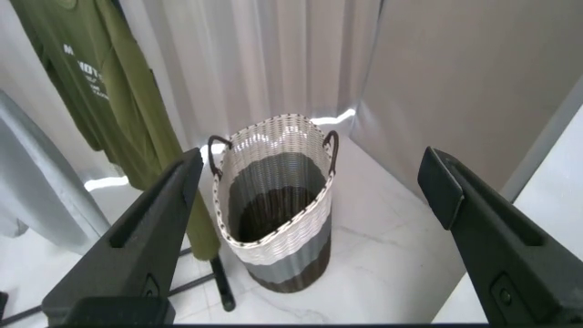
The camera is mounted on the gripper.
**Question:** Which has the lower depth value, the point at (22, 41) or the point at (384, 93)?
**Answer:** the point at (22, 41)

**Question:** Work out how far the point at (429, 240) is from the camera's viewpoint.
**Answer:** 117.8 centimeters

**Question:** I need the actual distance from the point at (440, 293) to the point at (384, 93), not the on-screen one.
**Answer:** 88.0 centimeters

